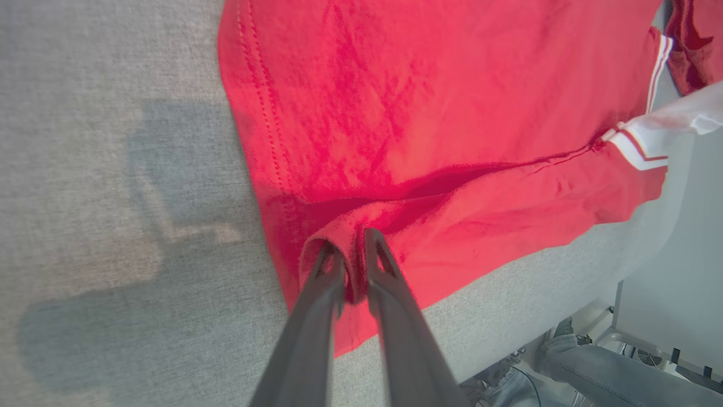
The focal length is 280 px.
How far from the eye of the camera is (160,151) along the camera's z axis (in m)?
0.11

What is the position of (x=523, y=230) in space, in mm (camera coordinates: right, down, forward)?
(126, 24, 215)

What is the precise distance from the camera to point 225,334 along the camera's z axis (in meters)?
0.14

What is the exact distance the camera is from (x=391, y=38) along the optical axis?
0.13 m

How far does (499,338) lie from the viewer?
0.867ft

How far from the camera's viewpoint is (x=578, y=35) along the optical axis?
0.20 meters

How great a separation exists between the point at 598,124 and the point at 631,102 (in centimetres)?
7.0

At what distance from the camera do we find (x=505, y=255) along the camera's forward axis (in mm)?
214

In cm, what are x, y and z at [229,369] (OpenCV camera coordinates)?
(-6.7, 8.7, 14.0)

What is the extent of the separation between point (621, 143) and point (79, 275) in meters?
0.38

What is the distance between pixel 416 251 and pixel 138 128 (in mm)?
144

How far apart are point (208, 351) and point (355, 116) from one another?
0.441 ft

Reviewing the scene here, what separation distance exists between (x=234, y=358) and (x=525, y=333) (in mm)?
287

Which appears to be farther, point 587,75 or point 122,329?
point 587,75

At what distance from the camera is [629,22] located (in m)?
0.23

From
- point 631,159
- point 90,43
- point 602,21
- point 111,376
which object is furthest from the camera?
point 631,159

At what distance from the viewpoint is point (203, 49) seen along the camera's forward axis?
0.367 feet

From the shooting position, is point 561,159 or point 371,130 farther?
point 561,159

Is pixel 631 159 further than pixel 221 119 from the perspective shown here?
Yes

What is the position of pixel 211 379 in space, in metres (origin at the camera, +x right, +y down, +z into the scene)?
(-0.075, 0.090, 0.137)

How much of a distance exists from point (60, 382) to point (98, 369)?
15mm

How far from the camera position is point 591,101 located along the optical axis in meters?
0.23

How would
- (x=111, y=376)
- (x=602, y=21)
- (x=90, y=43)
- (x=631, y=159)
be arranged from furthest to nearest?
(x=631, y=159), (x=602, y=21), (x=111, y=376), (x=90, y=43)
